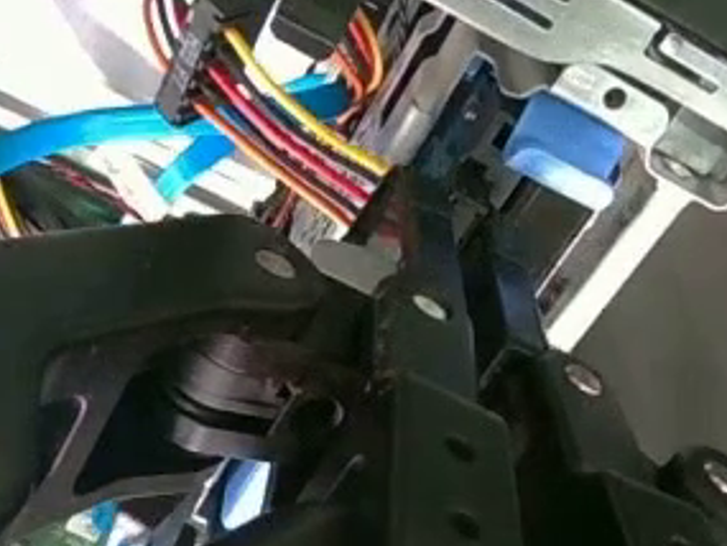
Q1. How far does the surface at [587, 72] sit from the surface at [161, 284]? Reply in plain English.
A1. Measured in 3D, the distance from the surface at [161, 284] to the surface at [587, 72] is 7.1 centimeters.

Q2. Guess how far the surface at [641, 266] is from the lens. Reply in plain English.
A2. The depth of the surface at [641, 266] is 28.9 centimeters.

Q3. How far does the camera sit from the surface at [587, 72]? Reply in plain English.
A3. Relative to the camera, the surface at [587, 72] sits at a depth of 14.0 centimeters.

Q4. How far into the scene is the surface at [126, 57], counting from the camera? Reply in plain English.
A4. Measured from the camera, the surface at [126, 57] is 30.8 centimeters away.

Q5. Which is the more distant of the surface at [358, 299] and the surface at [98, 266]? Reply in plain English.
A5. Out of the surface at [358, 299] and the surface at [98, 266], the one further from the camera is the surface at [358, 299].

